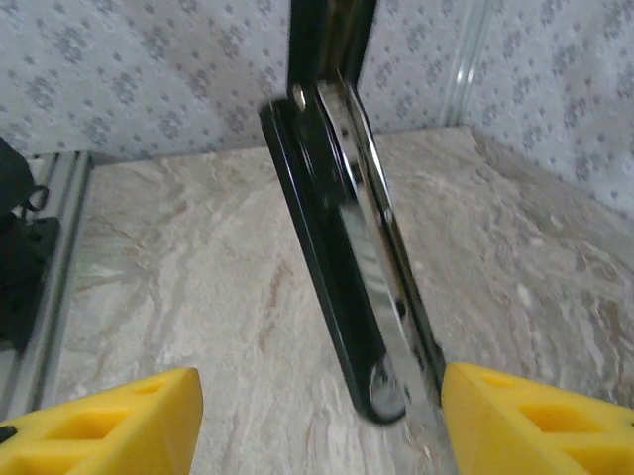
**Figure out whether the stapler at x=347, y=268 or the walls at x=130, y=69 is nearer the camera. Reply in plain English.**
Weighing the walls at x=130, y=69 against the stapler at x=347, y=268 for camera distance, the nearer is the stapler.

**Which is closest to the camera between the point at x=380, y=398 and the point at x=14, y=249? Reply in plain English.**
Between the point at x=380, y=398 and the point at x=14, y=249, the one that comes first in depth is the point at x=380, y=398.

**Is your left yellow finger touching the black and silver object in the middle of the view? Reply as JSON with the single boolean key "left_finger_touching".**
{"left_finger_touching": false}

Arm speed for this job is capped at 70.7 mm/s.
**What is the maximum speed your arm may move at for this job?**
My arm may move at up to 70.7 mm/s.

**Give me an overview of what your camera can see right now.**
A black and silver stapler is in the middle of the view, reaching past the top edge, with your two yellow gripper fingers at the bottom corners. Behind it are a marbled beige-grey surface and pale walls with a bluish floral pattern. A metal rail and a dark object are at the left edge.

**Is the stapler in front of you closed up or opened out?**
Opened out

